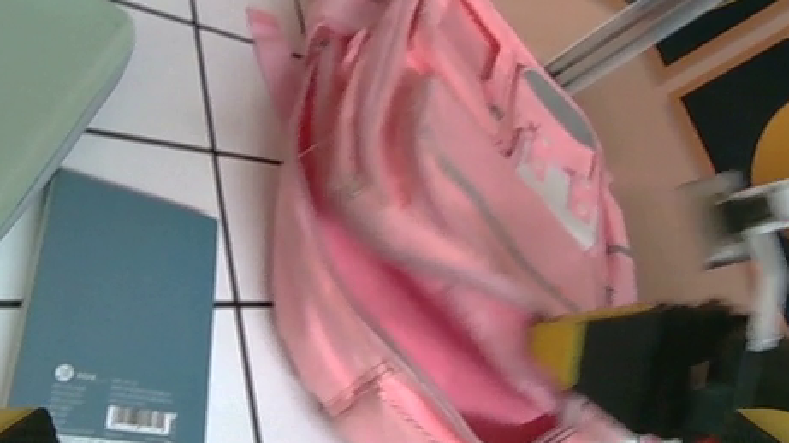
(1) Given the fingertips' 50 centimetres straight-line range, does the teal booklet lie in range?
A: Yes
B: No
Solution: A: Yes
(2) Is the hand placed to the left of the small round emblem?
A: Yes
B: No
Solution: B: No
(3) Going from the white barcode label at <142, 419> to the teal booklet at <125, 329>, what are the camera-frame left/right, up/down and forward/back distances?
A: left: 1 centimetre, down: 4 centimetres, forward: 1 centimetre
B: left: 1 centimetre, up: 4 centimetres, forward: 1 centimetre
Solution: B: left: 1 centimetre, up: 4 centimetres, forward: 1 centimetre
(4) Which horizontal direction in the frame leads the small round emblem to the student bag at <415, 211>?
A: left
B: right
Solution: B: right
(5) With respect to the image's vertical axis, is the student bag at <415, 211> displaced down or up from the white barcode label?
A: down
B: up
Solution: B: up
